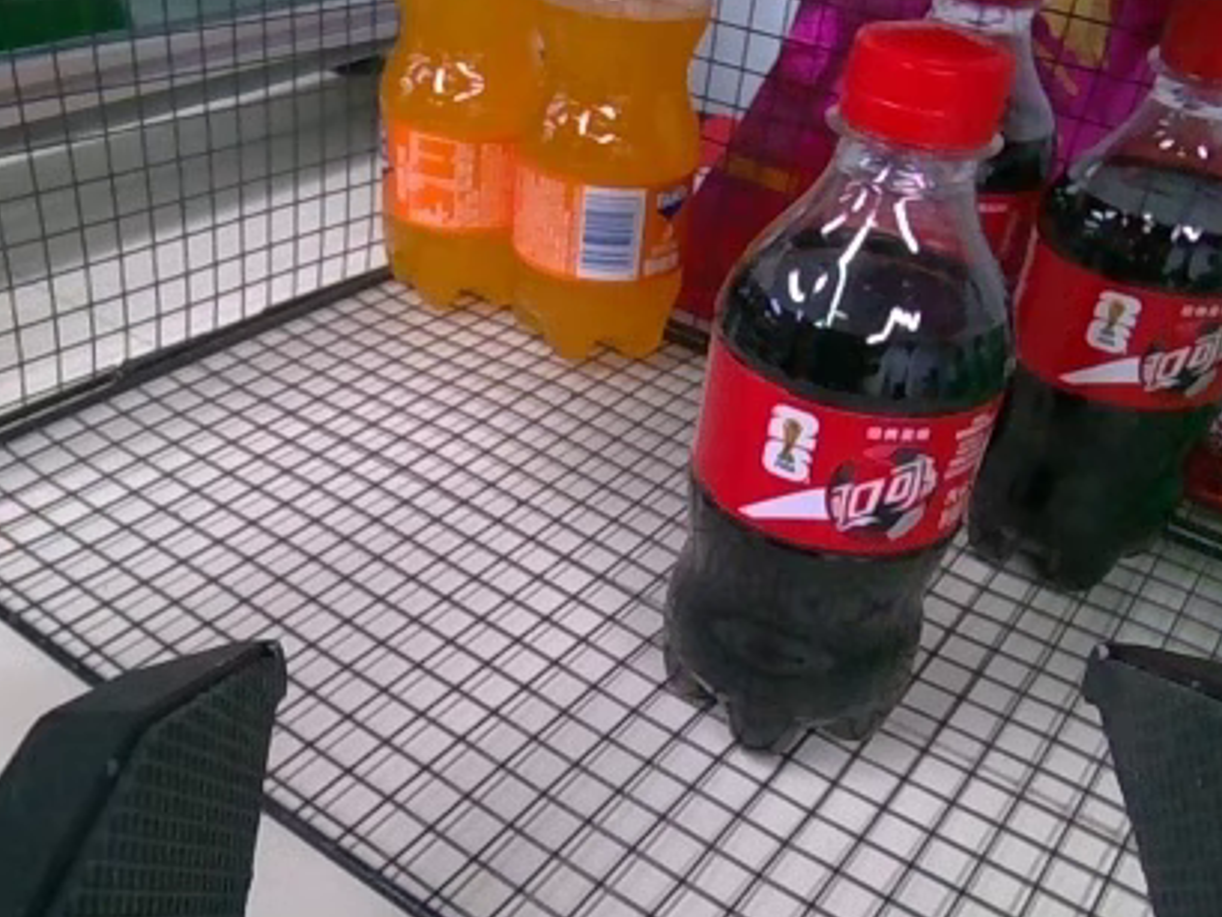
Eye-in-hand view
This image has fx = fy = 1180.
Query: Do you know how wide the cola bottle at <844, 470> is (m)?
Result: Probably around 0.058 m.
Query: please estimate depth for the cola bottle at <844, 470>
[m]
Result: I'd say 0.234 m.
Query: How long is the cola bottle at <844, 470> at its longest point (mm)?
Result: Best guess, 155 mm.
